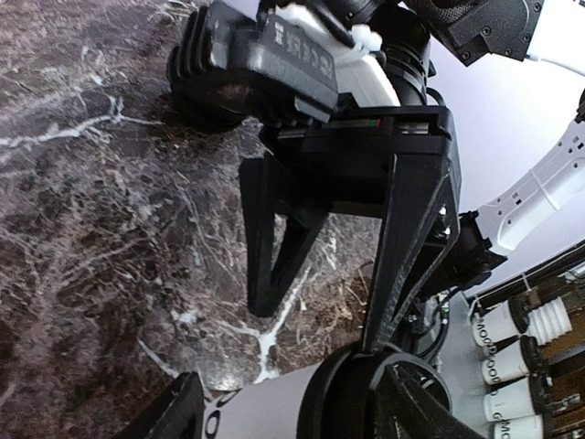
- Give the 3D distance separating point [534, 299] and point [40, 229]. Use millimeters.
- 835 mm
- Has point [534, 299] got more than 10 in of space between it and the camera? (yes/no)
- Yes
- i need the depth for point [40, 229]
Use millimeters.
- 149 mm
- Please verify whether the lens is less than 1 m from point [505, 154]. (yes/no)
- Yes
